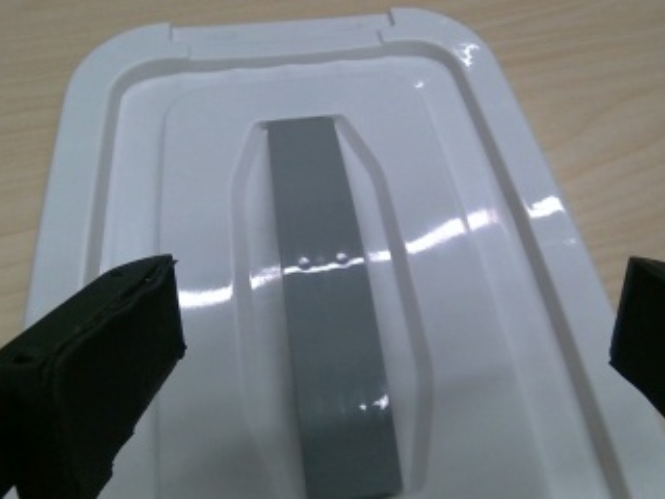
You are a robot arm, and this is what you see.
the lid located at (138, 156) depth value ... 6.8 inches
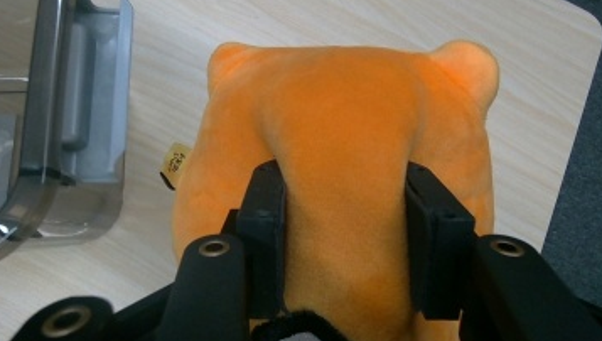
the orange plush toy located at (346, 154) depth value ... 3.4 inches
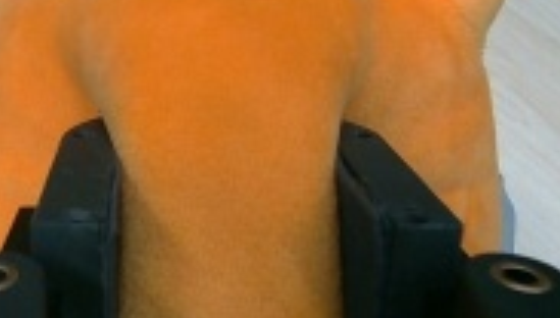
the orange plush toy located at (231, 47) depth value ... 3.5 inches
